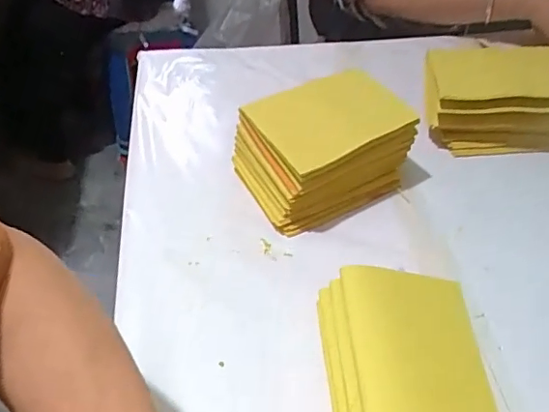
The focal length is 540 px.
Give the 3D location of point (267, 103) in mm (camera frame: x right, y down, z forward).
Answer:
(-8, -112, 590)

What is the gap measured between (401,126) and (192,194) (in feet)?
0.83

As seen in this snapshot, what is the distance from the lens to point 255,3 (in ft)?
4.20

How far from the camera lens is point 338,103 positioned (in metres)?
0.58

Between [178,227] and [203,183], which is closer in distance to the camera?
[178,227]

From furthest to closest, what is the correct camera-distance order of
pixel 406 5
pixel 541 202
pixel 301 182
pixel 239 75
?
pixel 406 5
pixel 239 75
pixel 541 202
pixel 301 182

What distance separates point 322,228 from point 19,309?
0.36 meters

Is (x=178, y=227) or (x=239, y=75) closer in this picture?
(x=178, y=227)

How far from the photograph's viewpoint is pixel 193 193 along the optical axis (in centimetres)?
64.6

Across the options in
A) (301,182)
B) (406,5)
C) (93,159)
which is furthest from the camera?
(93,159)

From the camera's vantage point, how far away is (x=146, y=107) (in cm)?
72.6

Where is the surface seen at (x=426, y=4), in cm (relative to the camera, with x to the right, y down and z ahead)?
(26.9, -35.6, 95.0)

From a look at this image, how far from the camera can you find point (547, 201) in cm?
59.5

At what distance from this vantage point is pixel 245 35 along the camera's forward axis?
4.478ft

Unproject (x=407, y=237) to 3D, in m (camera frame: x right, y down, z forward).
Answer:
(0.143, 0.034, 0.579)

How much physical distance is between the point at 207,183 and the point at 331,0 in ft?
2.13

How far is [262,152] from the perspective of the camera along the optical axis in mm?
564

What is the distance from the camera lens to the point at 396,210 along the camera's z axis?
601mm

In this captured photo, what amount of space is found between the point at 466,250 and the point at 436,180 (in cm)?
10.5

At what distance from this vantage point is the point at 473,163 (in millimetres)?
654

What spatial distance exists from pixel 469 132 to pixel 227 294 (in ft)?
1.18

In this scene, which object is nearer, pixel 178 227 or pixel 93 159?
pixel 178 227

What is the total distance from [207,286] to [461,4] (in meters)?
0.70
